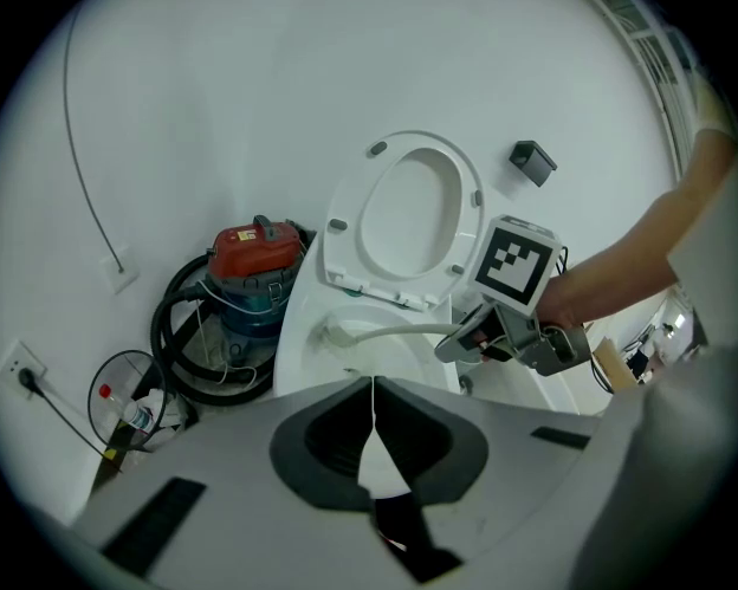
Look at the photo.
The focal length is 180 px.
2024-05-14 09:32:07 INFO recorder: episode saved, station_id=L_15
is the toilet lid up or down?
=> it's up
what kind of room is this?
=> It's a bathroom with plain white walls.
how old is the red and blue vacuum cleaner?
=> can't tell from the photo
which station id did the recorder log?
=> L_15
how far between the brush seen at (418, 329) and the spot at pixel (472, 208)
Answer in a sentence.
=> The Euclidean distance from the brush seen at (418, 329) to the spot at pixel (472, 208) measures 339 mm.
